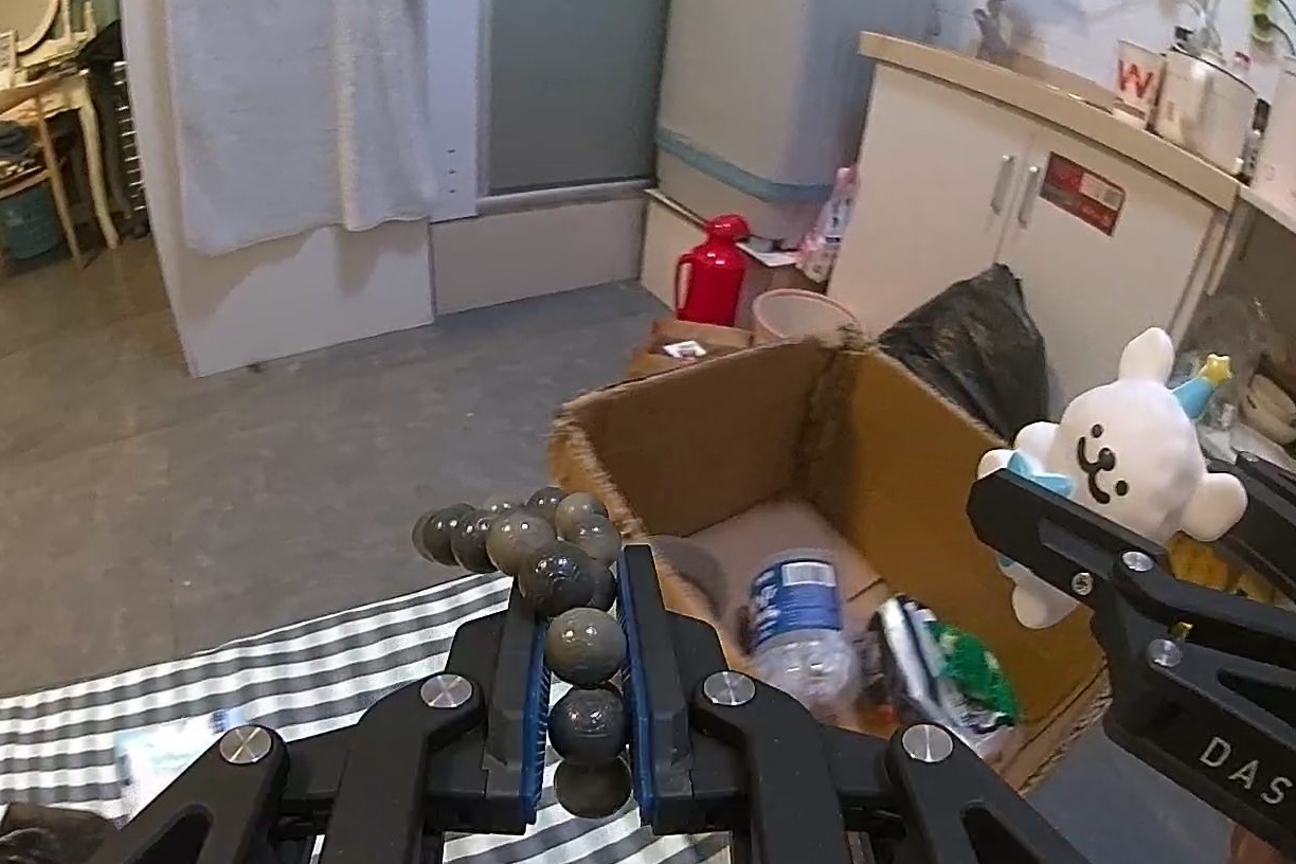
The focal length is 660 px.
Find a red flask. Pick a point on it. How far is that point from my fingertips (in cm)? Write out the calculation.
Where the fingertips would meet: pixel (578, 571), depth ~ 13.1 cm
Red flask: pixel (719, 265), depth ~ 125.0 cm
Ahead = object depth - fingertip depth = 125.0 - 13.1 = 111.9 cm
Right of the fingertips ~ 27.6 cm
Down from the fingertips ~ -30.3 cm
Distance = sqrt(ahead**2 + right**2 + down**2) = sqrt(111.9**2 + 27.6**2 + (-30.3)**2) = 119.2 cm
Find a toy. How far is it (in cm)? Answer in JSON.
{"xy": [1125, 456], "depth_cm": 11.1}
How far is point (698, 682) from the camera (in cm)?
8.0
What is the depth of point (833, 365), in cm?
40.5
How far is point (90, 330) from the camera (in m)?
1.47
